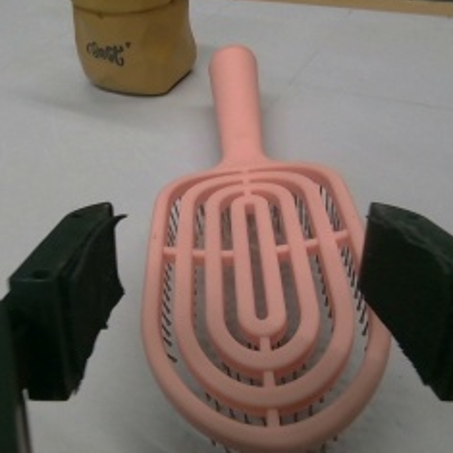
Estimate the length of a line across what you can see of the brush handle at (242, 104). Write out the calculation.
True size ~ 2.3 cm
Opposite edges: (216, 107), (260, 103)
Size in pixels = sqrt((260 - 216)**2 + (107 - 103)**2) = 44 px
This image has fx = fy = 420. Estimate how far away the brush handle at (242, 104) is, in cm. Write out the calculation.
Depth = focal length * true size / size in pixels = 420 * 2.3 / 44 = 22.0 cm
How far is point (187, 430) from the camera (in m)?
0.133
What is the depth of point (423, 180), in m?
0.205
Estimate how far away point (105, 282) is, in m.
0.089
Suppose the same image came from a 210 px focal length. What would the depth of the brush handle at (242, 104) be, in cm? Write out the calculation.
Depth = focal length * true size / size in pixels = 210 * 2.3 / 44 = 11.0 cm
